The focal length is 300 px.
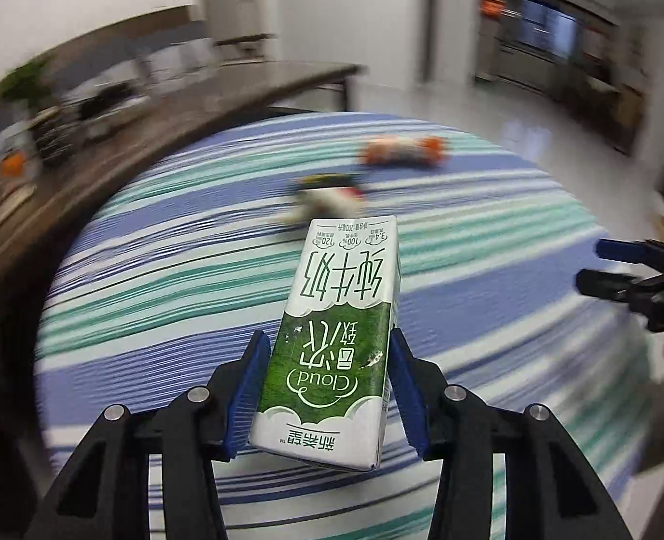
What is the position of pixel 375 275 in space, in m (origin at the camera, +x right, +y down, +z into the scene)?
(0.019, 0.002, 0.131)

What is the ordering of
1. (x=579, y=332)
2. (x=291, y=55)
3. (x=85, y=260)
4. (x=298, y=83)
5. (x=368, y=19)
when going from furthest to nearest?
1. (x=291, y=55)
2. (x=368, y=19)
3. (x=298, y=83)
4. (x=85, y=260)
5. (x=579, y=332)

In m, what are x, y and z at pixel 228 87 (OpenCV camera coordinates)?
(-0.265, -0.466, 0.619)

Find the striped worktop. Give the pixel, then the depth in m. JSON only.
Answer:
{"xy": [160, 282], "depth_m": 0.213}

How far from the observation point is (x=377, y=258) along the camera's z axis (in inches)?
5.38

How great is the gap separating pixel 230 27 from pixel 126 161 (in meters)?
3.171

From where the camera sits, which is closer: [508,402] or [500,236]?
[508,402]

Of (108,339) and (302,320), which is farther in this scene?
(108,339)

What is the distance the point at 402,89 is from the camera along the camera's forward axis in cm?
219.9

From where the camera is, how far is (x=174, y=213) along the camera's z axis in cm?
28.0

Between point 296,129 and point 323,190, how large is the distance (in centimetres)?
26.1

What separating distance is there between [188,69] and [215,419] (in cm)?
217.7

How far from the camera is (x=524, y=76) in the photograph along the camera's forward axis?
3380mm

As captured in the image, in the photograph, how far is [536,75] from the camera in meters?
3.247

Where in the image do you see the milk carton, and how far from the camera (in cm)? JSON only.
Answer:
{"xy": [336, 331], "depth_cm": 11.6}

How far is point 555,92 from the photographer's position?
325.2 cm

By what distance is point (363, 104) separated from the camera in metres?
1.965

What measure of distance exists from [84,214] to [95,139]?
1.000 ft

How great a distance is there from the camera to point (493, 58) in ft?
10.458
